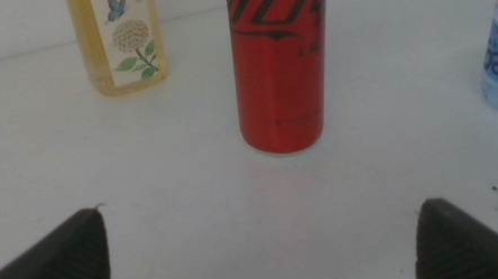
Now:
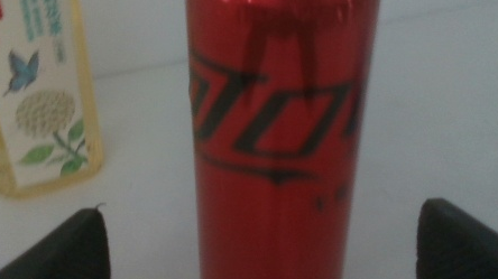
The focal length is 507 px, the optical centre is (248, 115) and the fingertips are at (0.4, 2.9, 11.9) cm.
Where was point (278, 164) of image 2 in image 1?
[276, 28]
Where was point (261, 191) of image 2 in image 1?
[268, 46]
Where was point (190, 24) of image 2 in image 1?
out of view
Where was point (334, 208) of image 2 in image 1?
[311, 56]
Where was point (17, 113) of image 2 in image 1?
[113, 36]
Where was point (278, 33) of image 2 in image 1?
out of view
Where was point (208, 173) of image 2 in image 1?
[238, 40]
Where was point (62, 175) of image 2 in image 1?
[142, 78]
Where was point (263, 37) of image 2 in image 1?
out of view
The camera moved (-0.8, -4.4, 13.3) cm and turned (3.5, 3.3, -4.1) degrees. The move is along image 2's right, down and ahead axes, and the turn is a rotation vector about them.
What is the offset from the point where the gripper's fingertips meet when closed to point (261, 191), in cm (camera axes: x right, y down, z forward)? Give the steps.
In image 1: (268, 46)
Lens distortion: small
Corrected for the turn = (268, 46) rotated by (-3.5, -3.3, 4.1) degrees = (243, 78)
Shift in y = 78 − 191 = -113 px
Pixels from centre = 78 − 115 = -37 px
Depth = (focal length × move down − pixels from centre × move ahead) / shift = (507 × (-4.4) − (-37) × 13.3) / (-113) = (-2230.8 − (-492.1)) / (-113) = -1738.7 / (-113) = 15.4 cm
Right of the camera = (x − centre x) × depth / focal length = (261 − 248) × 15.4 / 507 = 0.4 cm
Down from the camera = (y − centre y) × depth / focal length = (191 − 115) × 15.4 / 507 = 2.3 cm
Offset = (right, down, depth) − fingertips = (0.4, 2.3, 15.4) − (0.4, 2.9, 11.9) = (0.0, -0.6, 3.5) cm
Between the fingers? no
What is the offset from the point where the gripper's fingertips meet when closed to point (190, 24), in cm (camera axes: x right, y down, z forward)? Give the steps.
In image 1: out of view, so can't triangulate
Depth ≈ 15.4 cm
Right of the camera = (x − centre x) × depth / focal length = (190 − 248) × 15.4 / 507 = -1.8 cm
Down from the camera = (y − centre y) × depth / focal length = (24 − 115) × 15.4 / 507 = -2.8 cm
Offset = (right, down, depth) − fingertips = (-1.8, -2.8, 15.4) − (0.4, 2.9, 11.9) = (-2.2, -5.7, 3.5) cm
Between the fingers? no
